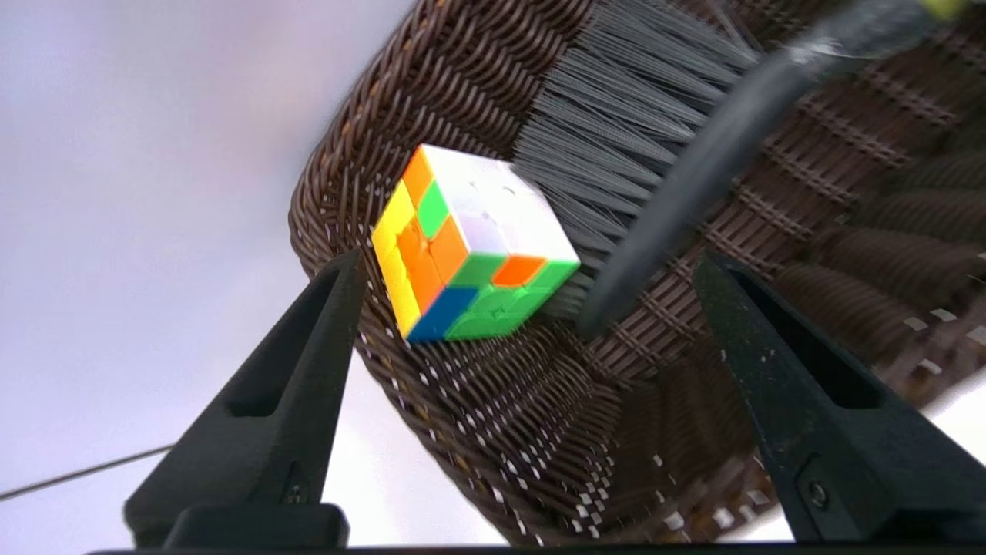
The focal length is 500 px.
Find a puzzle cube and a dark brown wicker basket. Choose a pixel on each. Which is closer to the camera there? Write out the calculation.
Puzzle cube: at (477, 259), depth ≈ 16.9 cm
Dark brown wicker basket: at (587, 436), depth ≈ 21.2 cm
Comparison: 16.9 < 21.2
Answer: puzzle cube
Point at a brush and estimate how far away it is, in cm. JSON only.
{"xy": [665, 97], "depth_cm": 16.6}
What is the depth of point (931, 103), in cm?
19.1
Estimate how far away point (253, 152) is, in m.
0.196
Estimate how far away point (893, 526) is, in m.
0.064
